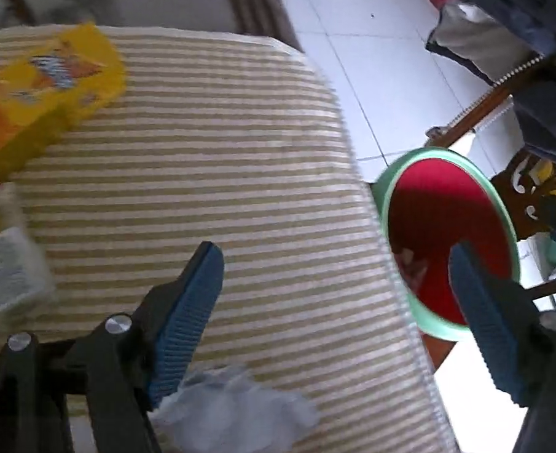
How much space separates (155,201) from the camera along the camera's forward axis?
0.252 m

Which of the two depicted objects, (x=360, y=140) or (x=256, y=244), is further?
(x=360, y=140)

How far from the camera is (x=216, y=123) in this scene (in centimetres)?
28.4

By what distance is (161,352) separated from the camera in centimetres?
8.1

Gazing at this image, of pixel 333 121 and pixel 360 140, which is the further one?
pixel 360 140

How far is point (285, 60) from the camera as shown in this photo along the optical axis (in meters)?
0.324

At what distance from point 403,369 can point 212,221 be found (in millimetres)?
177

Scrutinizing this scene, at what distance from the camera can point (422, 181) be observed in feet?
1.676

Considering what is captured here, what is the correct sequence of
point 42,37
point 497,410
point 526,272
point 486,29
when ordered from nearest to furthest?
point 42,37, point 486,29, point 497,410, point 526,272

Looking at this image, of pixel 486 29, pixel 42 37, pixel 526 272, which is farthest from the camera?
pixel 526 272

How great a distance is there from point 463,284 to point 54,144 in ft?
0.877

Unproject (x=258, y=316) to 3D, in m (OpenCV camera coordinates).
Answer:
(-0.014, 0.061, 0.250)

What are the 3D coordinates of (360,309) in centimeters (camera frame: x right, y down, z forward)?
(5.9, 6.2, 27.1)

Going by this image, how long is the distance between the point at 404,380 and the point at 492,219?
34.1 centimetres

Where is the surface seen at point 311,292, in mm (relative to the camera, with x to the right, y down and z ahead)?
(23, 47, 266)

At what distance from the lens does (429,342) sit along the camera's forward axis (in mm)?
666

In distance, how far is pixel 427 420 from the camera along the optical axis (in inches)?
9.87

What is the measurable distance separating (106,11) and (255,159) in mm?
202

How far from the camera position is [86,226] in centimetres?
23.2

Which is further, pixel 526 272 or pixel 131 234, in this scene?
pixel 526 272

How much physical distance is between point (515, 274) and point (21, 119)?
22.27 inches

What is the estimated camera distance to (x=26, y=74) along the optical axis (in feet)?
0.683

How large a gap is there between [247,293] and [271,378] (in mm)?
60
